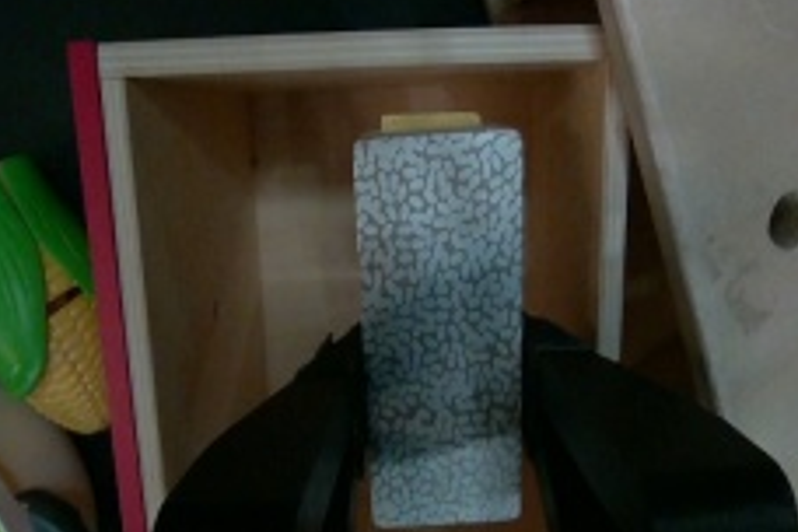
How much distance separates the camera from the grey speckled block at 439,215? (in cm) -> 11
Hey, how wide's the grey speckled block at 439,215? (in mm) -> 33
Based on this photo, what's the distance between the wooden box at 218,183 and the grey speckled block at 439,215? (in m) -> 0.09
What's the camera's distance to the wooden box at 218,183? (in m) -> 0.18
